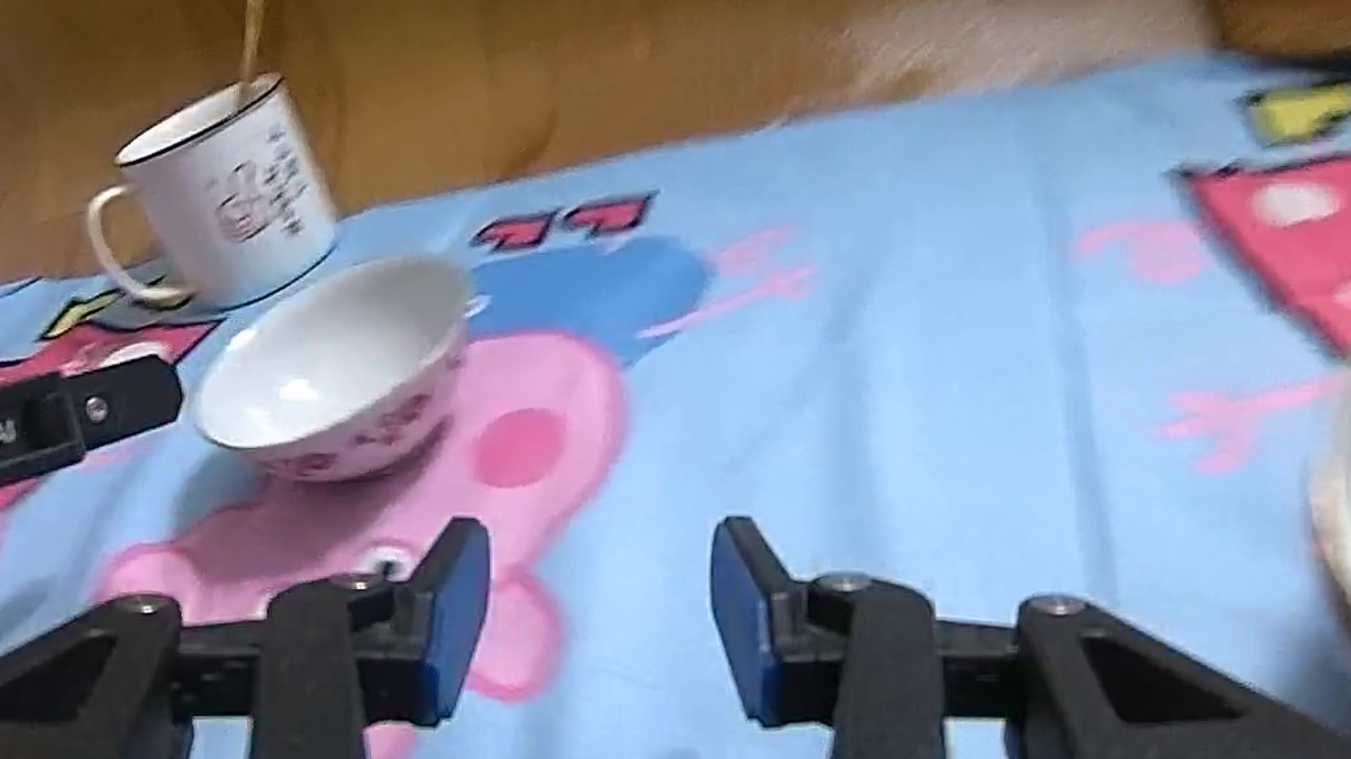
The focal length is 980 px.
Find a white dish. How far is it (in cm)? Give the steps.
Position in the image: (342, 375)
Opposite edges: (221, 447), (466, 311)
Size in the image = sqrt((466 - 221)^2 + (447 - 311)^2) = 280 px
Actual size: about 8.4 cm
Distance from the camera = focal length * actual size / size in the image = 980 * 8.4 / 280 = 29.4 cm
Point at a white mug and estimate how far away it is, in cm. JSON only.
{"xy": [233, 192], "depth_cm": 42.1}
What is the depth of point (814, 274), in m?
0.303
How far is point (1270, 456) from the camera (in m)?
0.177
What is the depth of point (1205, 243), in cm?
24.4
